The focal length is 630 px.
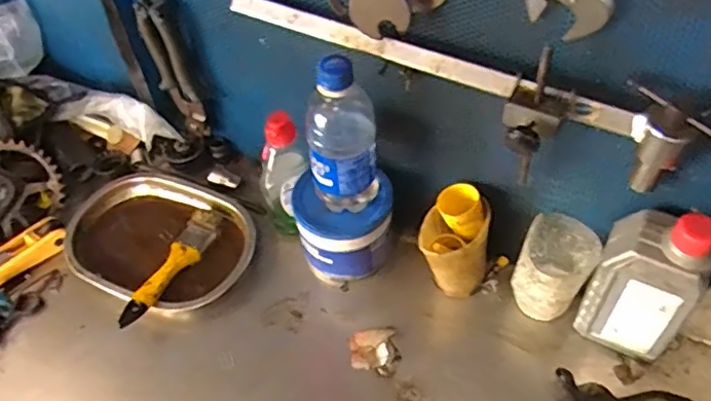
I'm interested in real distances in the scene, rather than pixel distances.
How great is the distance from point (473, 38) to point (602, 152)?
147mm

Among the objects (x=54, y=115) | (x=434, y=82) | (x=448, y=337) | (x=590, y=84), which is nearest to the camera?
(x=590, y=84)

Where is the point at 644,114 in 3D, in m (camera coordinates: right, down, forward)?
(0.209, -0.062, 0.457)

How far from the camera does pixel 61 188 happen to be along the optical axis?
2.533 feet

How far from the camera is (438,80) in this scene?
0.54 metres

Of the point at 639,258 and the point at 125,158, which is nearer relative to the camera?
the point at 639,258

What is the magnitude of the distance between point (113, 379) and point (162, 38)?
0.35 meters

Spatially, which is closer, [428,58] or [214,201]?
[428,58]

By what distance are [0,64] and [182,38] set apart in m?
0.33

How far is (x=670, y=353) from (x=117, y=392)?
0.54 metres

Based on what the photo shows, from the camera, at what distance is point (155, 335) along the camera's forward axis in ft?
2.19

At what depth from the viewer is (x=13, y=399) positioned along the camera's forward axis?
626mm

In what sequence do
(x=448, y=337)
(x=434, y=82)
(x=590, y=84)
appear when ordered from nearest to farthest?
(x=590, y=84) < (x=434, y=82) < (x=448, y=337)

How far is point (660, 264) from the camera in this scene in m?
0.50

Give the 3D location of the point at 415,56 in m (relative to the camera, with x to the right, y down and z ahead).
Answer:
(0.050, -0.119, 0.523)

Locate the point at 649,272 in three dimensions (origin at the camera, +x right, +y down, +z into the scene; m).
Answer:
(0.236, 0.058, 0.507)

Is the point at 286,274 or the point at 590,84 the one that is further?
the point at 286,274

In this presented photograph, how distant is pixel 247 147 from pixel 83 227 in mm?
216

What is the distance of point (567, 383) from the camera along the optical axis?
585 mm

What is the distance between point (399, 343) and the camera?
637 millimetres

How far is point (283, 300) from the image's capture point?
0.68 metres

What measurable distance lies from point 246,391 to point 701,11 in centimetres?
49.8

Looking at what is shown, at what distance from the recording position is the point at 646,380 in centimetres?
59.3
